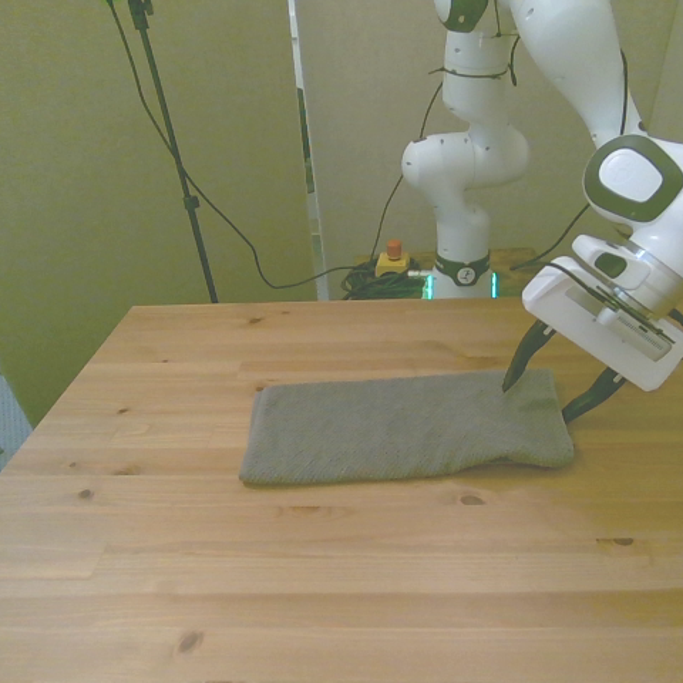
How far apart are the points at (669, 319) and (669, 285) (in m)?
0.07
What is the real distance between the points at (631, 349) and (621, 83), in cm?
34.2
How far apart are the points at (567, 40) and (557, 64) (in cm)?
3.1
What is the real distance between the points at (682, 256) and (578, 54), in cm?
28.7
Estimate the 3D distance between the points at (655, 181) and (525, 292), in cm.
17.2
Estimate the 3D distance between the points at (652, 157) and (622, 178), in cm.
3.4
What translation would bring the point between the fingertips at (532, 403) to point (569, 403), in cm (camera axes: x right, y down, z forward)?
4.7, 0.0, 0.3
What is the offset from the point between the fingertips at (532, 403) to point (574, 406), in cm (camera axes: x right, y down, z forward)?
4.8, 0.3, -0.9
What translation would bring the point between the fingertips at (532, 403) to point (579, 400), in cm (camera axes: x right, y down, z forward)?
5.4, -0.5, -1.3
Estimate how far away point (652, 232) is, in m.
0.59
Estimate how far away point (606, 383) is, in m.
0.67
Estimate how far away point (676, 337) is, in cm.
63.4
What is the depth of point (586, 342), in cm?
64.2
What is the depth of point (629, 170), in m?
0.59
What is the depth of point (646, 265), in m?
0.59
